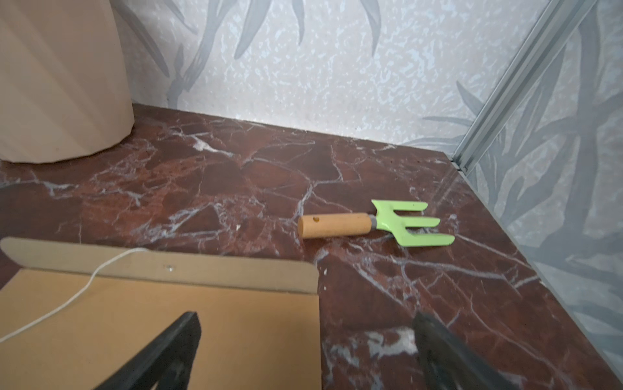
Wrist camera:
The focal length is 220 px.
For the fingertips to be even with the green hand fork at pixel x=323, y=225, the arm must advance 12.8 cm.
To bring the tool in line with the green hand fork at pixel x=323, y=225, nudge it right.
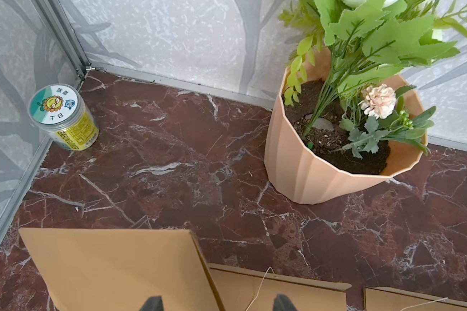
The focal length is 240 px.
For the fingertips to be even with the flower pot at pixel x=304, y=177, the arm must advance 23.3 cm.
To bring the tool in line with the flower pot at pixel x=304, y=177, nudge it right.
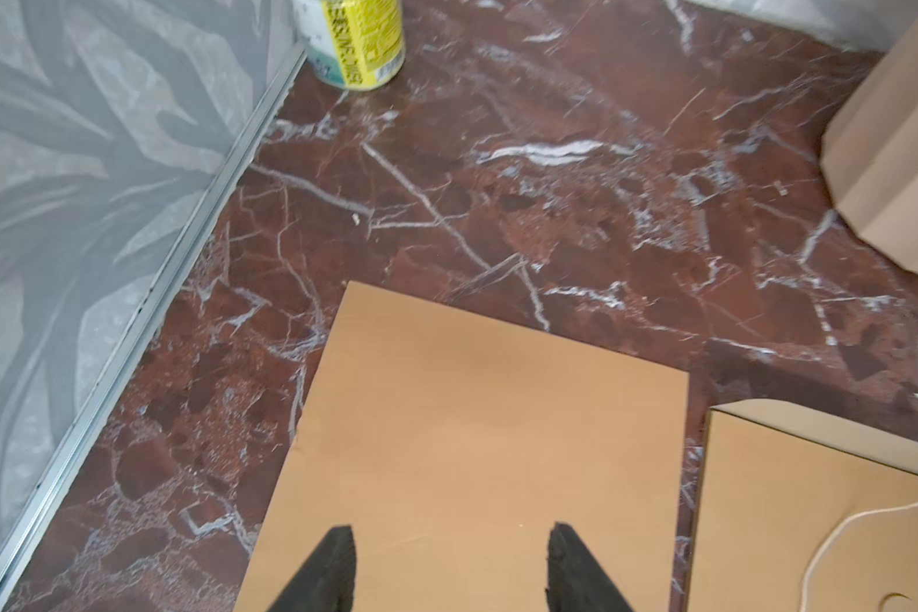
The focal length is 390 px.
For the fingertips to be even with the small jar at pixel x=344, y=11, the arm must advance 26.0 cm.
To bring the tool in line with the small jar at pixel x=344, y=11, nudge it left.
